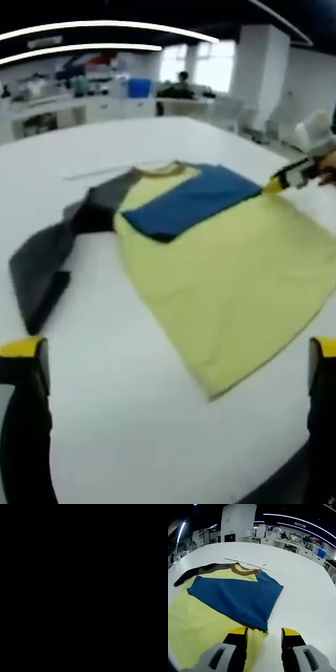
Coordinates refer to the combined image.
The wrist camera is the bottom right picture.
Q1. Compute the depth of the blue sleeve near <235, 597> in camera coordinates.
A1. 18.4 cm

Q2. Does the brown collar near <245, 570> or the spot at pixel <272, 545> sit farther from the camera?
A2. The spot at pixel <272, 545>

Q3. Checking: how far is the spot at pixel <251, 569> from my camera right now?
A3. 29.5 cm

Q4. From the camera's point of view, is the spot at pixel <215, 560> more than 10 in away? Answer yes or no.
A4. Yes

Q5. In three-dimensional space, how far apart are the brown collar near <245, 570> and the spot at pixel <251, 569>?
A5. 2.9 cm

